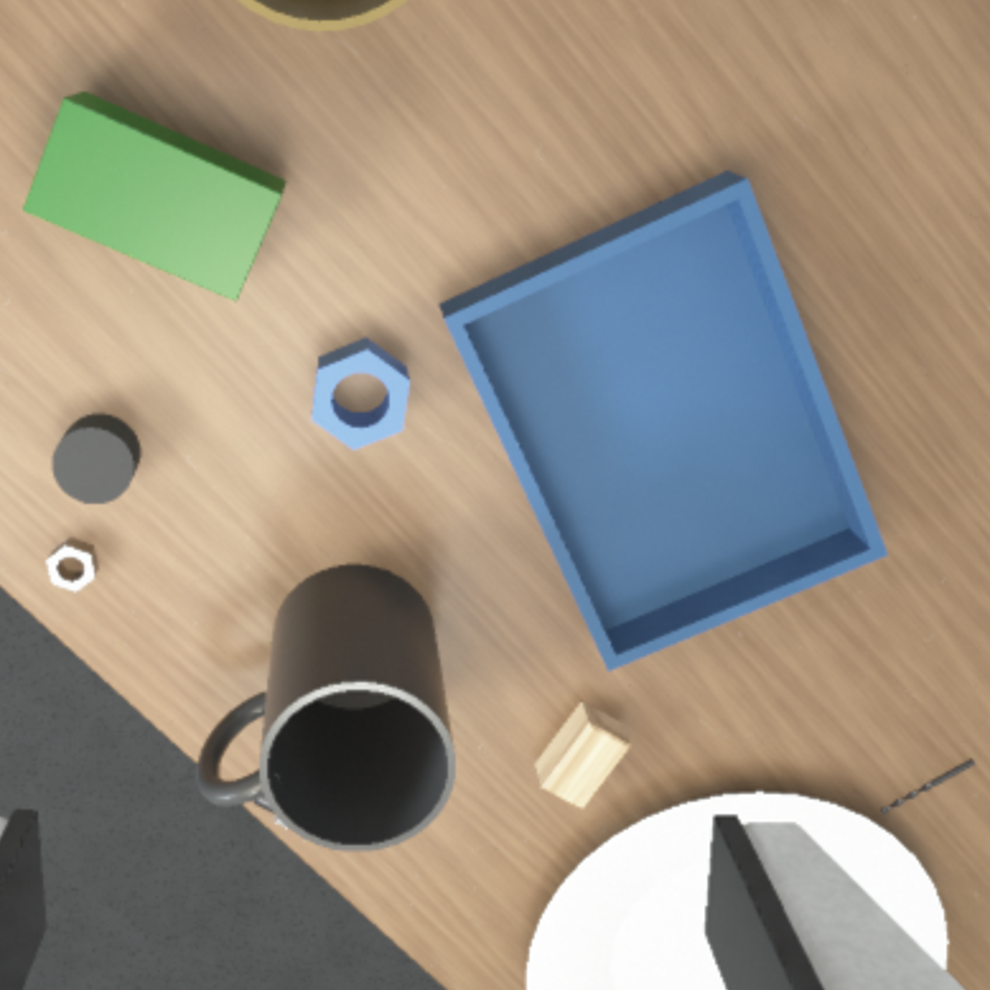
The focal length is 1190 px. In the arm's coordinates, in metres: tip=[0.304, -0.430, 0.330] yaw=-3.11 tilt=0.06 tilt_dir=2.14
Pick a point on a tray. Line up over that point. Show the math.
Tray: pixel (668, 421)
Going straight down, the gripper lands at: (344, 200)
Offset right in the picture ≈ 0.141 m
Offset up in the picture ≈ -0.098 m
Picture right, in the arm's axes = (cos(yaw), sin(yaw)) = (cos(-3.11), sin(-3.11)) = (-1.000, -0.032)
Picture up, in the arm's axes = (-sin(yaw), cos(yaw)) = (0.032, -1.000)
Move = offset right × picture right + offset up × picture up = 0.141 × (-1.000, -0.032) + (-0.098) × (0.032, -1.000) = (-0.144, 0.093) m
New position = tip + move = (0.304, -0.430) + (-0.144, 0.093) = (0.160, -0.337) m
Distance to move = √((-0.144)² + 0.093²) = 0.171 m
Lined up before moving (within 0.02 m)? 0.171 ≥ 0.02, so no
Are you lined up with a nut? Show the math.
Nut: pixel (375, 418)
Going straight down, the gripper lands at: (344, 200)
Offset right in the picture ≈ 0.013 m
Offset up in the picture ≈ -0.091 m
Picture right, in the arm's axes = (cos(yaw), sin(yaw)) = (cos(-3.11), sin(-3.11)) = (-1.000, -0.032)
Picture up, in the arm's axes = (-sin(yaw), cos(yaw)) = (0.032, -1.000)
Move = offset right × picture right + offset up × picture up = 0.013 × (-1.000, -0.032) + (-0.091) × (0.032, -1.000) = (-0.016, 0.091) m
New position = tip + move = (0.304, -0.430) + (-0.016, 0.091) = (0.288, -0.339) m
Distance to move = √((-0.016)² + 0.091²) = 0.092 m
Lined up (within 0.02 m)? 0.092 ≥ 0.02, so no
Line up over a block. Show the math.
Block: pixel (153, 194)
Going straight down, the gripper lands at: (344, 200)
Offset right in the picture ≈ -0.072 m
Offset up in the picture ≈ 0.008 m
Picture right, in the arm's axes = (cos(yaw), sin(yaw)) = (cos(-3.11), sin(-3.11)) = (-1.000, -0.032)
Picture up, in the arm's axes = (-sin(yaw), cos(yaw)) = (0.032, -1.000)
Move = offset right × picture right + offset up × picture up = -0.072 × (-1.000, -0.032) + 0.008 × (0.032, -1.000) = (0.072, -0.006) m
New position = tip + move = (0.304, -0.430) + (0.072, -0.006) = (0.376, -0.436) m
Distance to move = √(0.072² + (-0.006)²) = 0.072 m
Lined up before moving (within 0.02 m)? 0.072 ≥ 0.02, so no
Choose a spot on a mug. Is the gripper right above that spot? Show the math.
Mug: pixel (347, 739)
Going straight down, the gripper lands at: (344, 200)
Offset right in the picture ≈ -0.001 m
Offset up in the picture ≈ -0.238 m
Picture right, in the arm's axes = (cos(yaw), sin(yaw)) = (cos(-3.11), sin(-3.11)) = (-1.000, -0.032)
Picture up, in the arm's axes = (-sin(yaw), cos(yaw)) = (0.032, -1.000)
Move = offset right × picture right + offset up × picture up = -0.001 × (-1.000, -0.032) + (-0.238) × (0.032, -1.000) = (-0.007, 0.238) m
New position = tip + move = (0.304, -0.430) + (-0.007, 0.238) = (0.297, -0.192) m
Distance to move = √((-0.007)² + 0.238²) = 0.238 m
Lined up (within 0.02 m)? 0.238 ≥ 0.02, so no
